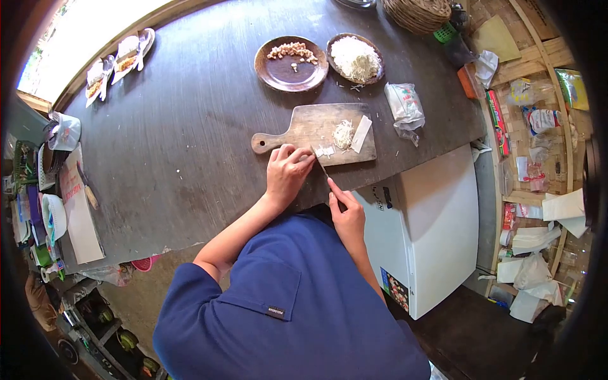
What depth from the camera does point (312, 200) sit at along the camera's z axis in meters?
0.502

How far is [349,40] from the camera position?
1.532ft

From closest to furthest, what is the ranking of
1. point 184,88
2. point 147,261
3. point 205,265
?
point 205,265
point 184,88
point 147,261

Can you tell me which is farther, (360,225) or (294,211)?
(294,211)

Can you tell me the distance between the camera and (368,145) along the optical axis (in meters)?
0.499

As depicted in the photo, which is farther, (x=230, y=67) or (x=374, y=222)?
(x=374, y=222)

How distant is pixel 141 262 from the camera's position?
110.5cm

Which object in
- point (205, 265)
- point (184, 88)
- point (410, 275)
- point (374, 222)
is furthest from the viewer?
point (374, 222)

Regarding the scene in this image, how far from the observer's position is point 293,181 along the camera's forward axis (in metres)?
0.416

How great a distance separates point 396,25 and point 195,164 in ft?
2.888

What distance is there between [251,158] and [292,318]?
37.4 centimetres

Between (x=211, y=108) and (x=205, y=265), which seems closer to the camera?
(x=205, y=265)

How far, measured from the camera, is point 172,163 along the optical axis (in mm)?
438

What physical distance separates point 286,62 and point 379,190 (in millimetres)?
633

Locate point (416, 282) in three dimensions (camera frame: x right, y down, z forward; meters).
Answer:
(0.506, 0.439, 0.663)

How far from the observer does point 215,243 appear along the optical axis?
38.0 centimetres

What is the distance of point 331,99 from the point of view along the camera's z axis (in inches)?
19.39

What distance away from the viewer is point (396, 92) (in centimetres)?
47.8

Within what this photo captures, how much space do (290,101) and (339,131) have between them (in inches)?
5.93

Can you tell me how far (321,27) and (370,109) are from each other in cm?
31.8

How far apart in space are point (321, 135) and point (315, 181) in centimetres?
12.0

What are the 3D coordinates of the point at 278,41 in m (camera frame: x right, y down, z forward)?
(-0.065, -0.396, 0.437)

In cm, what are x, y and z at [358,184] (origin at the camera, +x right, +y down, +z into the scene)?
(15.4, 0.5, 51.3)
